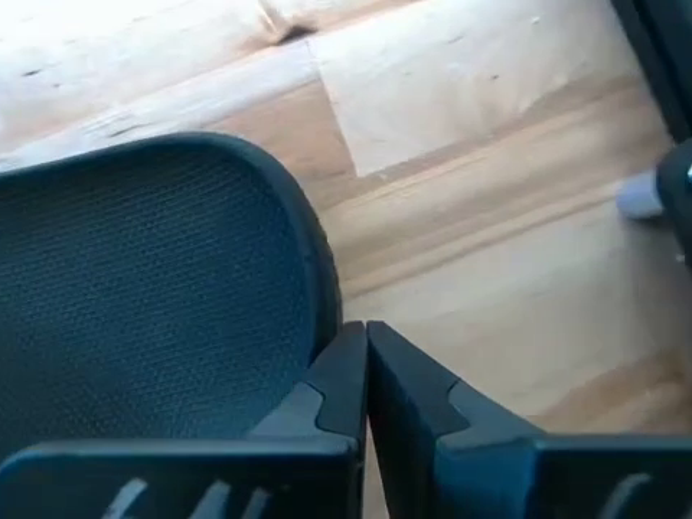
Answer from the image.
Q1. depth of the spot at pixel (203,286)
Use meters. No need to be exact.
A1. 0.13 meters, roughly.

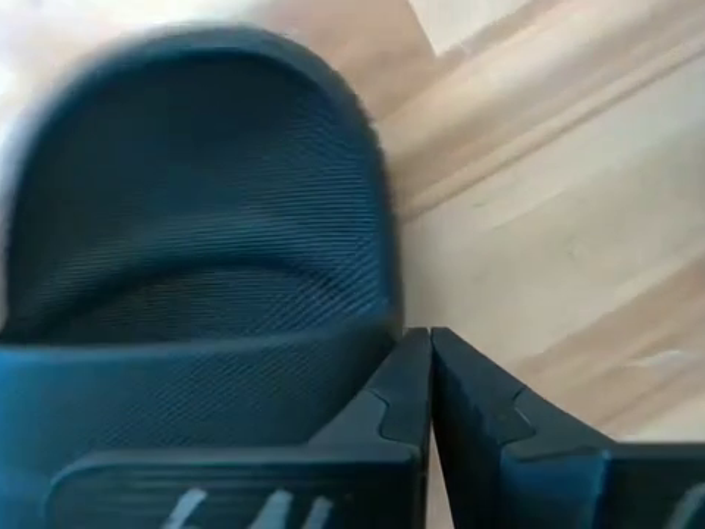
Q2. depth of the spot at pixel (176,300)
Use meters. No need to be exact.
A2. 0.14 meters, roughly.

